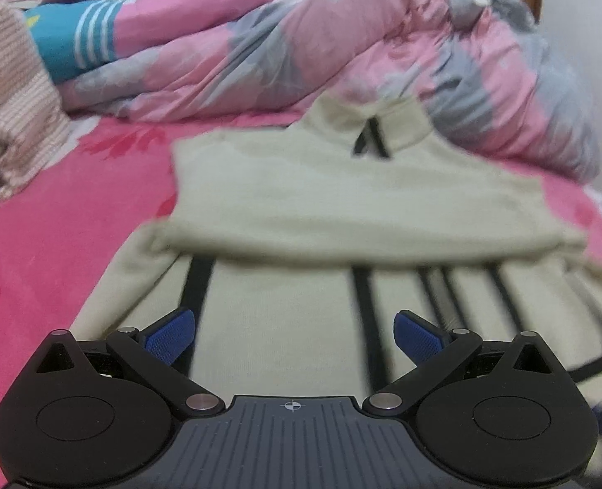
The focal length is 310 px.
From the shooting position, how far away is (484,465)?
38 mm

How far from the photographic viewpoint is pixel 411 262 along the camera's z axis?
0.21 m

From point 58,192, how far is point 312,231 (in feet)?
0.90

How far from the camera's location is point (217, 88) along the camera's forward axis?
1.308 feet

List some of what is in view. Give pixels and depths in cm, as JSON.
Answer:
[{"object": "pink bedsheet", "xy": [45, 236], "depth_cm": 19.8}]

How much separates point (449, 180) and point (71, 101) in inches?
24.14

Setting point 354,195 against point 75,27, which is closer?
point 354,195

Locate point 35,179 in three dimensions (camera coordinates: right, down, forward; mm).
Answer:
(-332, -80, 277)

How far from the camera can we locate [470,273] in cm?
21.2

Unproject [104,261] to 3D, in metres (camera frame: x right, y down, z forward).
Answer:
(-0.139, 0.013, 0.189)

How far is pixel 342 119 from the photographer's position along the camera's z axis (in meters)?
0.38

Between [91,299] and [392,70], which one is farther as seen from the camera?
[392,70]

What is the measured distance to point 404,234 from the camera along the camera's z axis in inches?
8.28

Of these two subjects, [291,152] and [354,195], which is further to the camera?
[291,152]

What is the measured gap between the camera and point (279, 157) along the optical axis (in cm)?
31.0

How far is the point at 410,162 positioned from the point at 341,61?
0.23 meters

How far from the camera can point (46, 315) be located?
14.3cm

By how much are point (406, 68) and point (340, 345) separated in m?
0.47
